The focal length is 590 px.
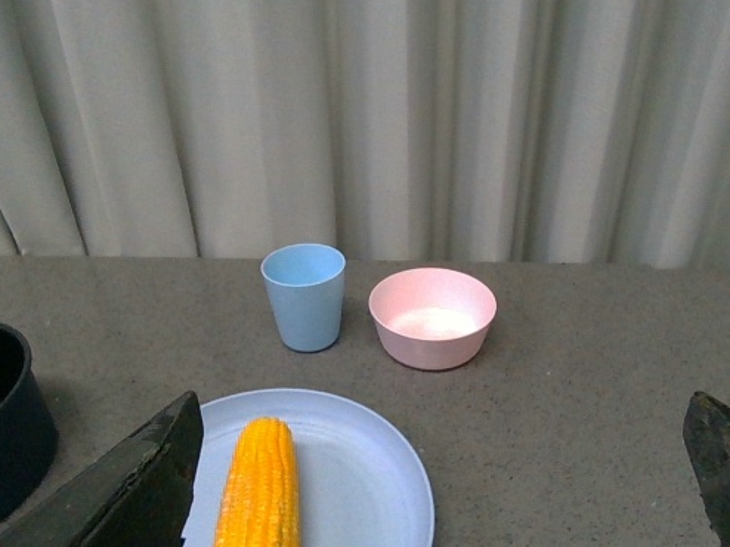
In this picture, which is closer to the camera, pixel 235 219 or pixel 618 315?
pixel 618 315

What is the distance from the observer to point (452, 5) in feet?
1.962

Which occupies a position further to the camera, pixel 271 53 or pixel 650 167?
pixel 650 167

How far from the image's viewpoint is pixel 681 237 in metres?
0.676

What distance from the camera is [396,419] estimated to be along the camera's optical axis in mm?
486

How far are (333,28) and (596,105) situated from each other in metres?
0.289

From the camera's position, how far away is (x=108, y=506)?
7.3 cm

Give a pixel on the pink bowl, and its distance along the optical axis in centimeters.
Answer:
(430,317), 60.6 centimeters

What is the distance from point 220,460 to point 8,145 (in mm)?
458

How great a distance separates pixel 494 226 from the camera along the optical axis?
2.279 ft

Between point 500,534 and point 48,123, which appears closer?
point 500,534

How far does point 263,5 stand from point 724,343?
1.825 feet

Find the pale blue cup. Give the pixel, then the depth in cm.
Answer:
[305, 294], 52.0 cm

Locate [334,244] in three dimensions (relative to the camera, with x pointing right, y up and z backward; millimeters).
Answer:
(-37, 35, -723)

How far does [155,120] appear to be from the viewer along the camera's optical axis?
2.123ft

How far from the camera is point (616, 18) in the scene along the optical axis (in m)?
0.569

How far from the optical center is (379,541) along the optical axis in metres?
0.379

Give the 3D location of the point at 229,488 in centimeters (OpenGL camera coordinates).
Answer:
(-8.6, -13.6, -37.5)

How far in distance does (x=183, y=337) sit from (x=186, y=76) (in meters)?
0.278
